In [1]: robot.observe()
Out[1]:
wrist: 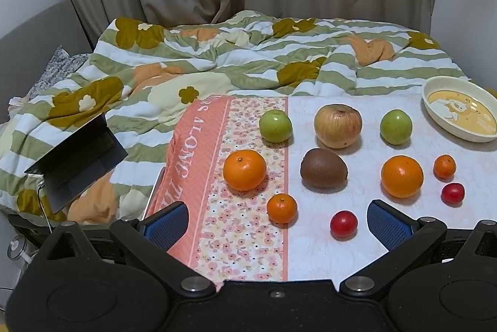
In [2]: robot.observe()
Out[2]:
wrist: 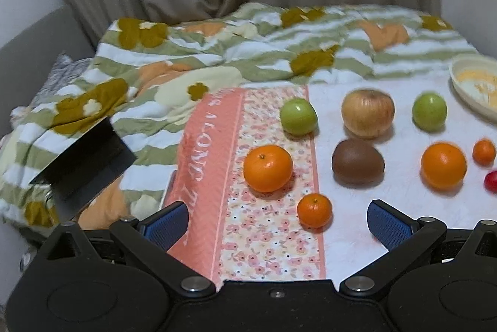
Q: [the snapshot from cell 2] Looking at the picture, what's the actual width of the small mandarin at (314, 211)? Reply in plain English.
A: Just about 36 mm.
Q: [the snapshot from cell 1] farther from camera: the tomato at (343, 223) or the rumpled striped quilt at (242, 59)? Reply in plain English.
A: The rumpled striped quilt sits farther back.
